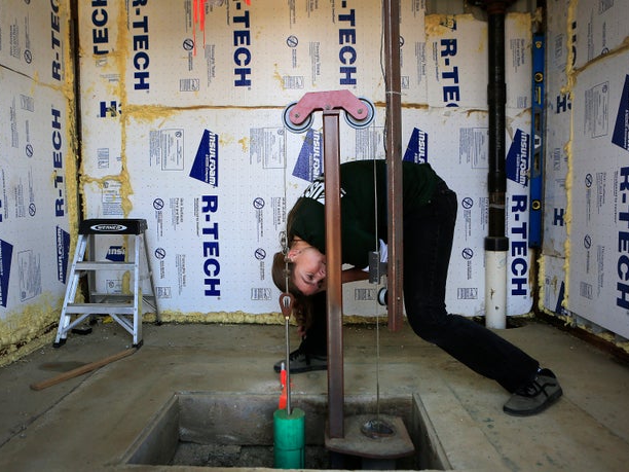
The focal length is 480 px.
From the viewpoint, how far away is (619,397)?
181 centimetres

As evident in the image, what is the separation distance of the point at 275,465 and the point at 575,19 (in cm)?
258

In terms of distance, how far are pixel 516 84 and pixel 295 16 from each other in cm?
135

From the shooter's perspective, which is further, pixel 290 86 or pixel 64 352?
pixel 290 86

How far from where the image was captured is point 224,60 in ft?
9.34

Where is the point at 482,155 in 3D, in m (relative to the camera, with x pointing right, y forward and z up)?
(0.99, 2.88, 0.47)

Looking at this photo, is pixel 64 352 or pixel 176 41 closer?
pixel 64 352

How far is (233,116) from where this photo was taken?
2864mm

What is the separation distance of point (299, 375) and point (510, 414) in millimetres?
811

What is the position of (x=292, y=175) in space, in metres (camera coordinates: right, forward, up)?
(-0.13, 2.89, 0.36)

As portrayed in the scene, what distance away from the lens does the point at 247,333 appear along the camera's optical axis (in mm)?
2734

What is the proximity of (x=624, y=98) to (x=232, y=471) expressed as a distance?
2174mm

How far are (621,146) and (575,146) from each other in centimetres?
39

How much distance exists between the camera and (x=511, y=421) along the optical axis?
64.2 inches

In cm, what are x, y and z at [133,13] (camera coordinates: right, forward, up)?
(-108, 285, 132)

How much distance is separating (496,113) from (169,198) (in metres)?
1.98

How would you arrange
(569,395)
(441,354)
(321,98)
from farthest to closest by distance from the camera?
(441,354) → (569,395) → (321,98)

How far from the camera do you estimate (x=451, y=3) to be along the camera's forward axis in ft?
9.32

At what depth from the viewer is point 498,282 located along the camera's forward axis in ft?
9.13

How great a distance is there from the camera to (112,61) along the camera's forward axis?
288 cm

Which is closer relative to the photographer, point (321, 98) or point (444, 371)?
point (321, 98)

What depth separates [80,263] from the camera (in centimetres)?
256

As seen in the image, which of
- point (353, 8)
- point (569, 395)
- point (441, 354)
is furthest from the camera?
point (353, 8)
